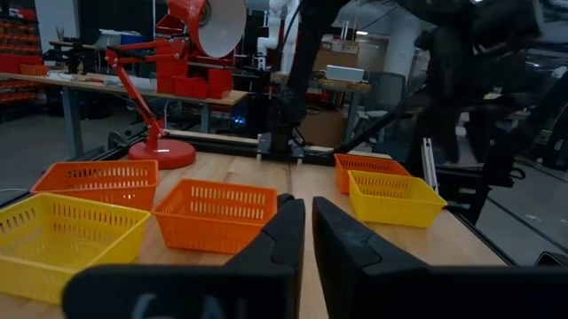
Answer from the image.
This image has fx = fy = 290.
The gap from the gripper tips to the yellow basket located at (395, 199) is around 41.6 cm.
